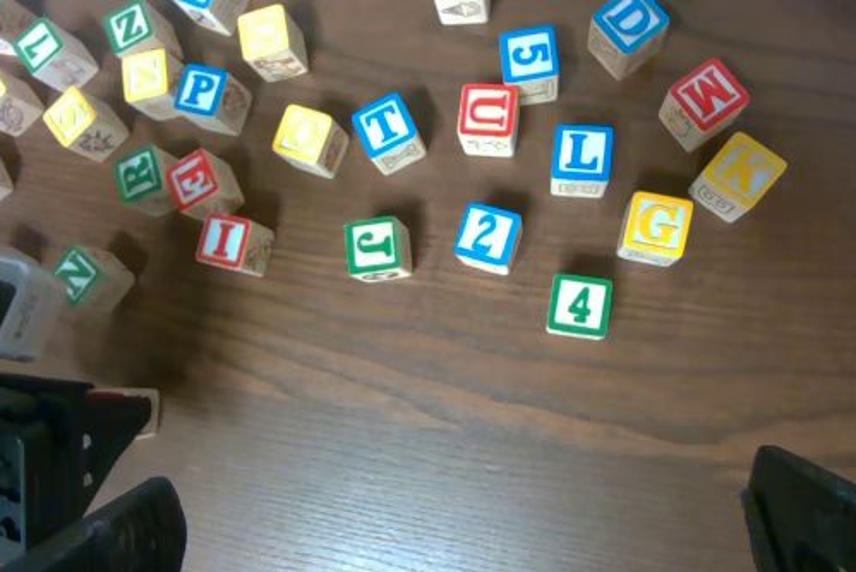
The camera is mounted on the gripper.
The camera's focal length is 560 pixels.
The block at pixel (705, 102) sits 272mm from the gripper's fingertips.
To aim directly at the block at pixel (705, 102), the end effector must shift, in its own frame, up.
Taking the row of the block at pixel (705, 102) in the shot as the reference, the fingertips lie below it.
